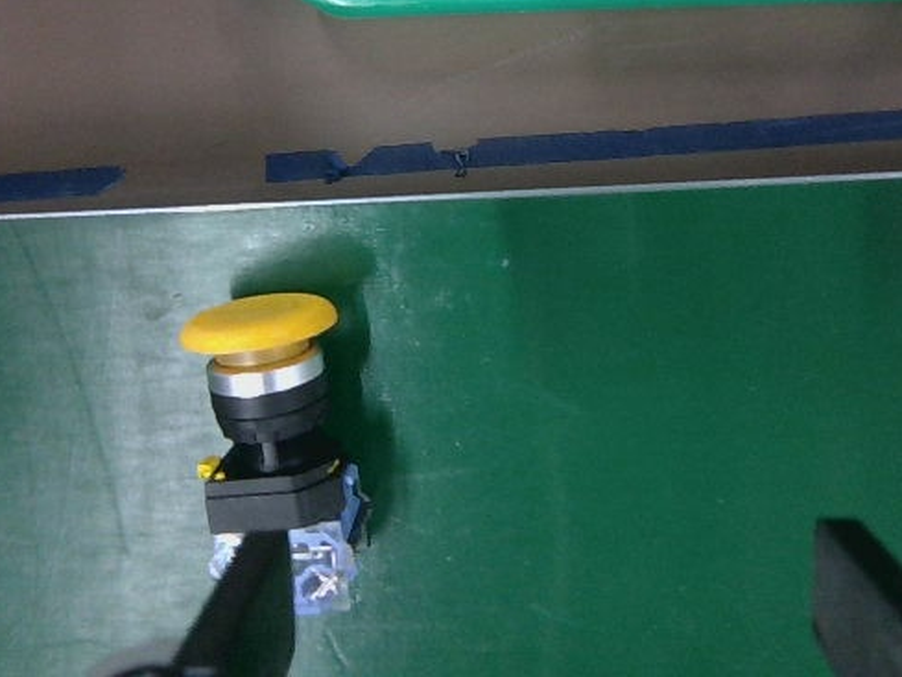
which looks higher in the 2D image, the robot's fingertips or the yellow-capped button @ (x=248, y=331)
the yellow-capped button @ (x=248, y=331)
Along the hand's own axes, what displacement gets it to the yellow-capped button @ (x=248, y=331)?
left: 7.1 cm, up: 2.7 cm, forward: 5.7 cm
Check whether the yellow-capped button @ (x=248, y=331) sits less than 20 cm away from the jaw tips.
yes
